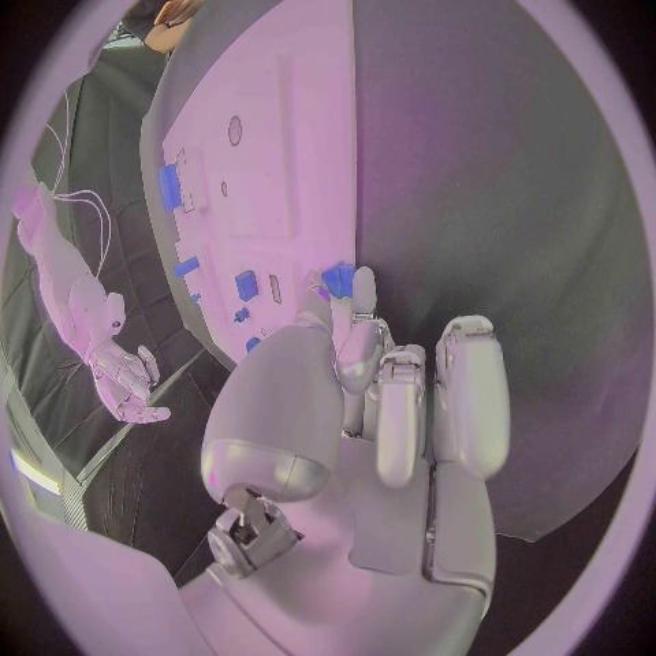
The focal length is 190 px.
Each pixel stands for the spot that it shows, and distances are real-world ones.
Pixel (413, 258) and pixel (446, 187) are 4.1 centimeters apart.
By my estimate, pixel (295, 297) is 16.4 centimeters from the camera.
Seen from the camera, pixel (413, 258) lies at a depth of 10.8 centimeters.
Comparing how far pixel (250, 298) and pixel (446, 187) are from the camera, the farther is pixel (250, 298).
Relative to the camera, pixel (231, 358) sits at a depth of 36.9 centimeters.
